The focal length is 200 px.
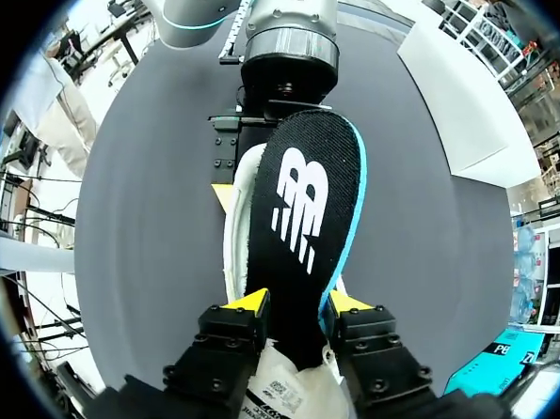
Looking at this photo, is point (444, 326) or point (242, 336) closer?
point (242, 336)

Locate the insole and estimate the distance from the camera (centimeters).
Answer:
(307, 213), 9.8 centimeters

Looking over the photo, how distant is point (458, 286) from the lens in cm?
20.5

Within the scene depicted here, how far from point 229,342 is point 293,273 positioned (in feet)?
0.165

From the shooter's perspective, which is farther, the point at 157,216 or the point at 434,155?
the point at 434,155

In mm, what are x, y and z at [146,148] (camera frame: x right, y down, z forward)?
(-202, -92, 238)

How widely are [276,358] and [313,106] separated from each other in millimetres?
196

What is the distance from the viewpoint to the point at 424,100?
0.936ft

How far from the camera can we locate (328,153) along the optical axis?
0.298ft

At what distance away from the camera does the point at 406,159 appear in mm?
248

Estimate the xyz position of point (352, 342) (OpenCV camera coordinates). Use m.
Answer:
(0.029, 0.056, 0.065)

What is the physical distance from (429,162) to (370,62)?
25.4 centimetres

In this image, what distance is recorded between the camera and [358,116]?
261 millimetres

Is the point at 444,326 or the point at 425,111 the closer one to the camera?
the point at 444,326

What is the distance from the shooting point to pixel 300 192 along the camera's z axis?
0.330 feet

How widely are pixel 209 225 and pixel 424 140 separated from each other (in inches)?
14.23

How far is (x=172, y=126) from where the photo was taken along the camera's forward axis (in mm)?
247

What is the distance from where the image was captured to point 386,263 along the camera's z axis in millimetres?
212

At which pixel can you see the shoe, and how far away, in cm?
(239, 240), 14.1 cm
